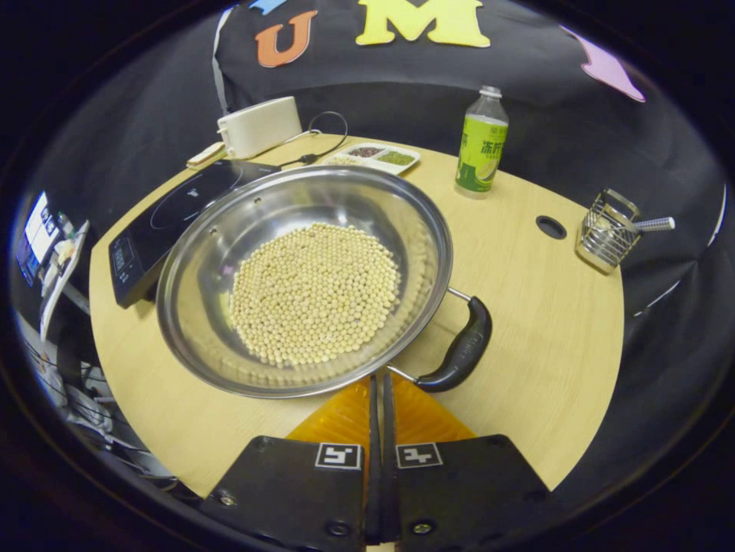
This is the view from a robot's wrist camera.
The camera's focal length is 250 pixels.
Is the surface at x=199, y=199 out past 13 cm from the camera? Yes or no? Yes.
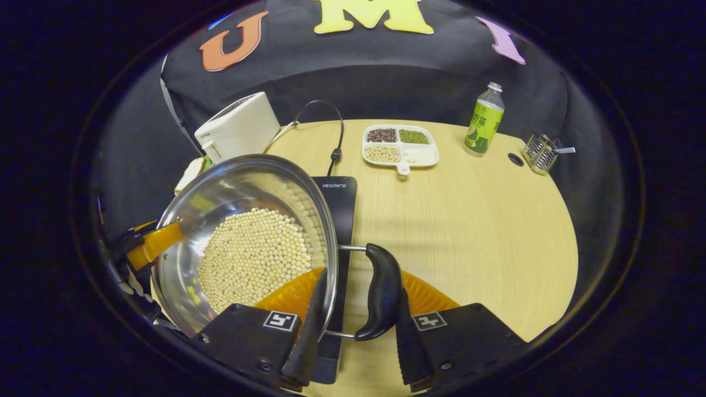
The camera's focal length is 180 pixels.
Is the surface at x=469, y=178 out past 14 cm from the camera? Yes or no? Yes.
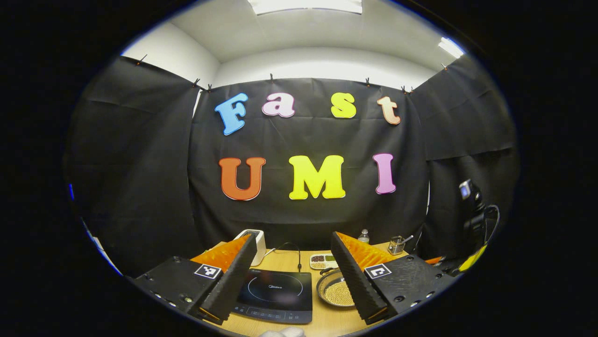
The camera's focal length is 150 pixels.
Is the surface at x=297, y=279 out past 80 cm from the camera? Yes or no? No.
